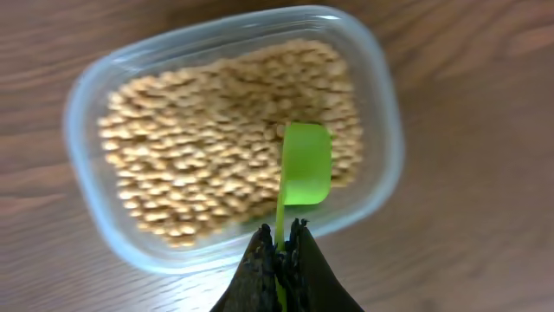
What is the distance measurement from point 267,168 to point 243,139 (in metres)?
0.022

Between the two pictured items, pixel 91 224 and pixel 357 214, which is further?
pixel 91 224

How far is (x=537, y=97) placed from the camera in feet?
0.793

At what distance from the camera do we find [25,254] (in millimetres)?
197

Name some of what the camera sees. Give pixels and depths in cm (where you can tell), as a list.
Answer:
- green spoon (307,165): 12.7 cm
- beans (200,147): 15.6 cm
- clear tub (87,165)

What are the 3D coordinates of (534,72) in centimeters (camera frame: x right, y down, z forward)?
(22.3, -7.0, 23.9)

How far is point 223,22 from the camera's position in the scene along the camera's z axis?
0.446 ft

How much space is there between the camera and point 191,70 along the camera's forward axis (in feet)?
0.492

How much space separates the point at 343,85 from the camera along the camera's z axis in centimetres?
16.3

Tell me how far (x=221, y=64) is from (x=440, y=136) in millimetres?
189

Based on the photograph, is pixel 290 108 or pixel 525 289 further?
pixel 525 289

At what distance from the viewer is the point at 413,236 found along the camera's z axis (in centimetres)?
23.9

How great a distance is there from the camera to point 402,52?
0.222m

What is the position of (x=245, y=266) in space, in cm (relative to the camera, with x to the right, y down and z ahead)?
(-0.8, 3.0, 7.4)

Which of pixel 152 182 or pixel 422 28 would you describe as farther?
pixel 422 28

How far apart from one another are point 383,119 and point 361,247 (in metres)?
0.128

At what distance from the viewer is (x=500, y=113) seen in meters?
0.238

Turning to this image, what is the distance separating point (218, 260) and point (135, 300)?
0.116 meters
